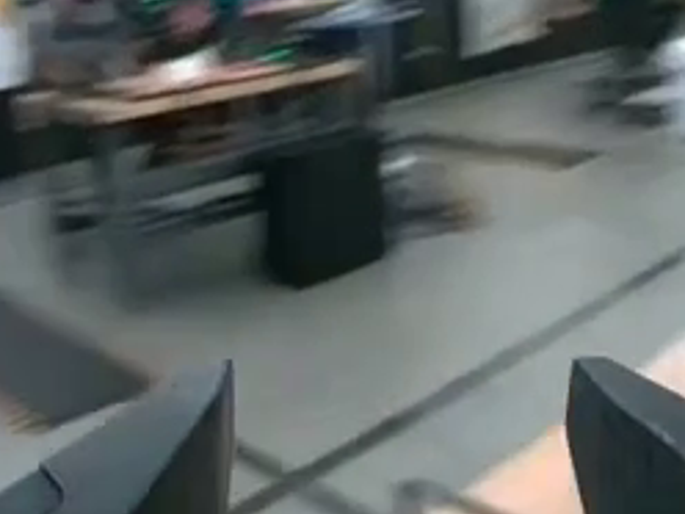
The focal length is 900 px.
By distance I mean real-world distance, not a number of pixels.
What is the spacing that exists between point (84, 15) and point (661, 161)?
3203 mm

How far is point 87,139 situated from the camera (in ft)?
12.93

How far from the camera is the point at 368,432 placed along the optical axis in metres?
2.63

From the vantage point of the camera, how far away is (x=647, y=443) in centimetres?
8.5

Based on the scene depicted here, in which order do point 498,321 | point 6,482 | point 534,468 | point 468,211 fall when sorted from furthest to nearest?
point 468,211, point 498,321, point 6,482, point 534,468

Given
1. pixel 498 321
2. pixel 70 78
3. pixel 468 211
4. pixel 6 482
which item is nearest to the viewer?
pixel 6 482

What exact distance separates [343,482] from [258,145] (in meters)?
2.05

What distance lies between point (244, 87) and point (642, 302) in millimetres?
1829

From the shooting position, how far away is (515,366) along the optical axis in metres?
2.95

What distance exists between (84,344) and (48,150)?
1.21 meters

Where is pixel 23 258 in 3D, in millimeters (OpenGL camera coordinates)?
(-1621, -7, -4514)

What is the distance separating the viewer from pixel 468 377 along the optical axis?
290.8cm

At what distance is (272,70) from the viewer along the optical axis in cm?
401.2

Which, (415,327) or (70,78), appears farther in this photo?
(70,78)

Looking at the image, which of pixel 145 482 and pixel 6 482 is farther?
pixel 6 482

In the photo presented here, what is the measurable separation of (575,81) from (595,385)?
256.53 inches

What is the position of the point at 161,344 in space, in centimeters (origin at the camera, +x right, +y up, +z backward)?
(-67.9, -32.5, -334.7)

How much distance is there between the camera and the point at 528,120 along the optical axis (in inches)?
230.72

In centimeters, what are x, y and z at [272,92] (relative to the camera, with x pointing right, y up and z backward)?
(-32.7, 75.6, -410.8)

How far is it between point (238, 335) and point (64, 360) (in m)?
0.64

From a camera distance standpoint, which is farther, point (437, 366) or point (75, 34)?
point (75, 34)

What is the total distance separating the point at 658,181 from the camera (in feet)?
15.87

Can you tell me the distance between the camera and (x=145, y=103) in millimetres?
3548
